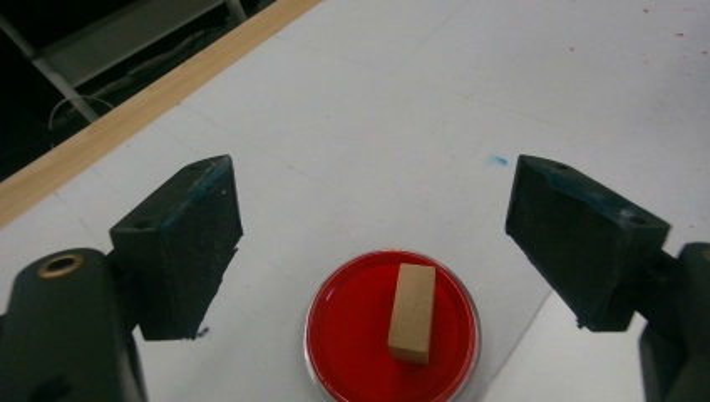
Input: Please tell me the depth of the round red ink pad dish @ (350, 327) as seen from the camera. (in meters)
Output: 0.168 meters
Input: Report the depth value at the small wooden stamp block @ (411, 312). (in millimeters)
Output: 142 millimeters
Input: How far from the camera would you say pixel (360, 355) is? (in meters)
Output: 0.159 meters
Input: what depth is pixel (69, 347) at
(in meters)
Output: 0.049 meters
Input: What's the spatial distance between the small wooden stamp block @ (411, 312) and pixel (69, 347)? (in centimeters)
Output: 11.4 centimeters
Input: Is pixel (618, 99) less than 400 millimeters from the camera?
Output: yes
